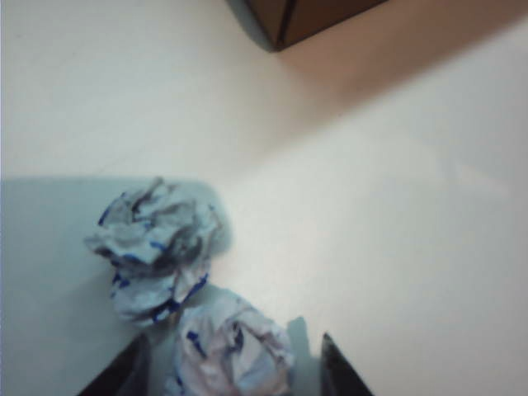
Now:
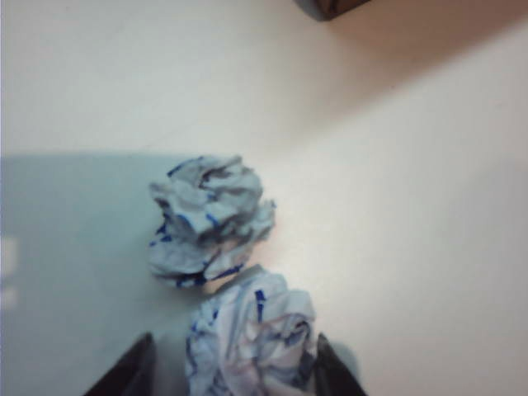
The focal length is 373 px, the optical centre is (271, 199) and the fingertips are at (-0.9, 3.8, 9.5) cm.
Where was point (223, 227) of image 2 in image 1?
[172, 247]
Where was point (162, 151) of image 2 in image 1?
[115, 174]
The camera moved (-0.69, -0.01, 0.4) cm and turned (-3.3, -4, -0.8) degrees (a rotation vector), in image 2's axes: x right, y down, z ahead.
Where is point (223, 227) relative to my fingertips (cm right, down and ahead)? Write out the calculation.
Same point in image 1: (172, 247)
Lens distortion: small
With the camera's turn undone = (172, 247) rotated by (3.3, 4, 0.8) degrees = (199, 224)
Disparity in x = 199 - 223 = -24 px
Pixels from centre = 199 - 271 = -72 px
Depth = (focal length · move right - pixels from centre · move ahead) / disparity = (373 · (-0.69) - (-72) · 0.4) / (-24) = (-257.37 - (-28.8)) / (-24) = -228.57 / (-24) = 9.5 cm
Right of the camera = (x - centre x) · depth / focal length = (223 - 271) · 9.5 / 373 = -1.2 cm
Down from the camera = (y - centre y) · depth / focal length = (227 - 199) · 9.5 / 373 = 0.7 cm
From the fingertips = (right, down, depth) - fingertips = (-1.2, 0.7, 9.5) - (-0.9, 3.8, 9.5) = (-0.3, -3.1, 0.0) cm
Between the fingers? no
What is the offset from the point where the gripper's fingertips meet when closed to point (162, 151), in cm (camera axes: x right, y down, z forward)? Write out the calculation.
Same point in image 1: (115, 174)
Lens distortion: small
With the camera's turn undone = (115, 174) rotated by (3.3, 4, 0.8) degrees = (145, 151)
Disparity in x = 145 - 162 = -17 px
Pixels from centre = 145 - 271 = -126 px
Depth = (focal length · move right - pixels from centre · move ahead) / disparity = (373 · (-0.69) - (-126) · 0.4) / (-17) = (-257.37 - (-50.4)) / (-17) = -206.97 / (-17) = 12.2 cm
Right of the camera = (x - centre x) · depth / focal length = (162 - 271) · 12.2 / 373 = -3.6 cm
Down from the camera = (y - centre y) · depth / focal length = (151 - 199) · 12.2 / 373 = -1.6 cm
From the fingertips = (right, down, depth) - fingertips = (-3.6, -1.6, 12.2) - (-0.9, 3.8, 9.5) = (-2.7, -5.4, 2.7) cm
Between the fingers? no
